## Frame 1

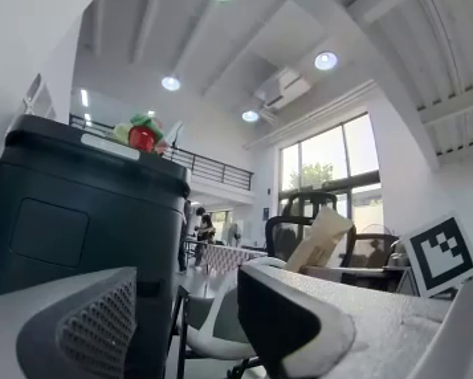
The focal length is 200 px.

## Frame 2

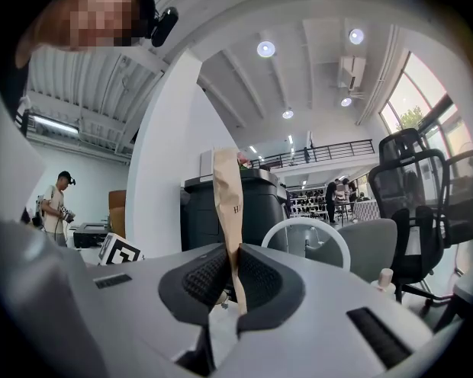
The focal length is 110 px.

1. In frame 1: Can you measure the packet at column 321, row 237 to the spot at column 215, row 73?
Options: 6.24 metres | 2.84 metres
6.24 metres
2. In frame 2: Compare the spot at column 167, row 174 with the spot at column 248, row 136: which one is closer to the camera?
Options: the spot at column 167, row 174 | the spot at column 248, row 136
the spot at column 167, row 174
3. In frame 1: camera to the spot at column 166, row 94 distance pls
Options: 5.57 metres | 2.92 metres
5.57 metres
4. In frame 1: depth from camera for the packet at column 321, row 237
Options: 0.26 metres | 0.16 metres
0.26 metres
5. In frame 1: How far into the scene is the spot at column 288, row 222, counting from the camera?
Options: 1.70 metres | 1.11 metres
1.11 metres
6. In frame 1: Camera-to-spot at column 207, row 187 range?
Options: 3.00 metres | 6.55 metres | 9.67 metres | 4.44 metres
6.55 metres
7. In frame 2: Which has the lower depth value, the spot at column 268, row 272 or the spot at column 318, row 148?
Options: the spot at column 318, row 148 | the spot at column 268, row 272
the spot at column 268, row 272
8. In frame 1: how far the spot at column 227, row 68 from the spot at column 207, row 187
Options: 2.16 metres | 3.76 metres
3.76 metres
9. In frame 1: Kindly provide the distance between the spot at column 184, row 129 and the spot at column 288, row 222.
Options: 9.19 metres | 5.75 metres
5.75 metres
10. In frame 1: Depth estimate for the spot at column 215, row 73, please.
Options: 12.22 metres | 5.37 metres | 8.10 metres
5.37 metres
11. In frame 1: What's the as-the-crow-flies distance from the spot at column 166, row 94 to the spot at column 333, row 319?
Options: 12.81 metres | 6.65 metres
6.65 metres
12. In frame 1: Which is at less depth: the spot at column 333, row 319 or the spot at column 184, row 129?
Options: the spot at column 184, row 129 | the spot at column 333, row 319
the spot at column 333, row 319
